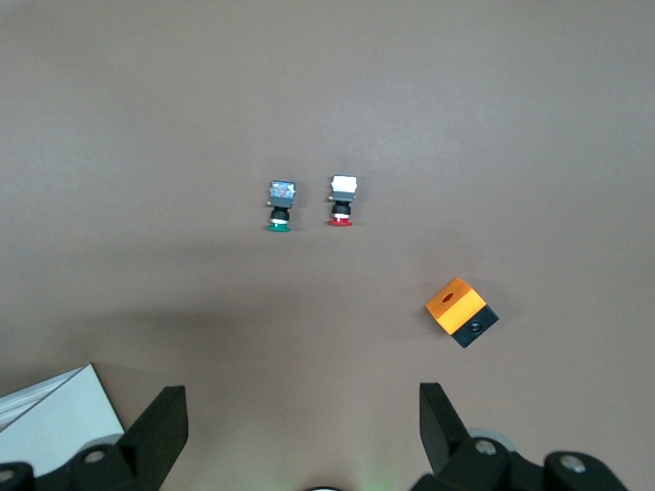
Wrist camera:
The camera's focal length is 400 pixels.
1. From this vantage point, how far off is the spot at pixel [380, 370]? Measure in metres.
0.702
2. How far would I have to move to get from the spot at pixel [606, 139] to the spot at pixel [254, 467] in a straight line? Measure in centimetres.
83.6
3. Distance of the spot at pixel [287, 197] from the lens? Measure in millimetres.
622
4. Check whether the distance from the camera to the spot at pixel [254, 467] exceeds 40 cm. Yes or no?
Yes.
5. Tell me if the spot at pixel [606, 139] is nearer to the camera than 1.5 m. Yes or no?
Yes.
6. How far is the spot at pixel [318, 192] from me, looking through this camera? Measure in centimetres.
64.6
